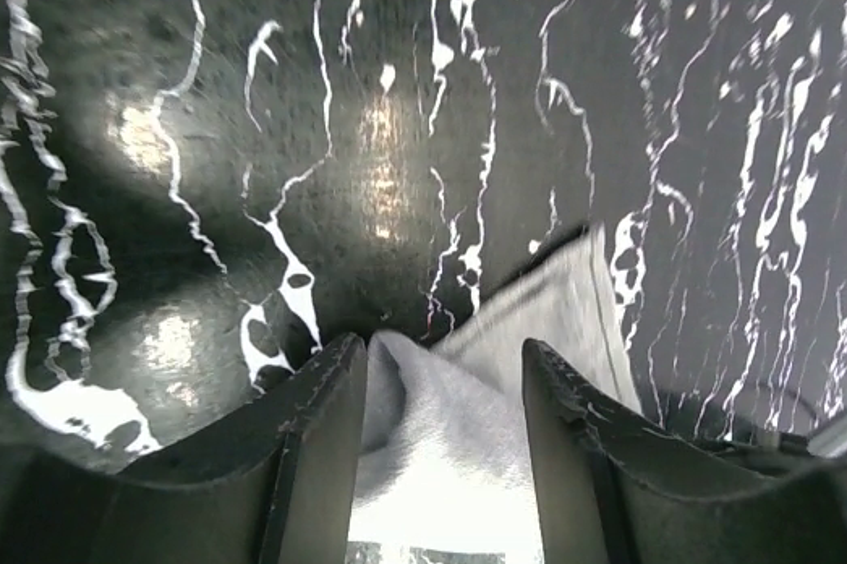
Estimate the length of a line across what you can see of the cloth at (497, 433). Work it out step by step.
Physical size ~ 10.3 cm
Edges: (486, 552), (512, 284)
Apparent size = sqrt((512 - 486)**2 + (552 - 284)**2) = 269 px
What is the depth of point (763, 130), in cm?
33.3
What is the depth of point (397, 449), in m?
0.194
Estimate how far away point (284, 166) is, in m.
0.175
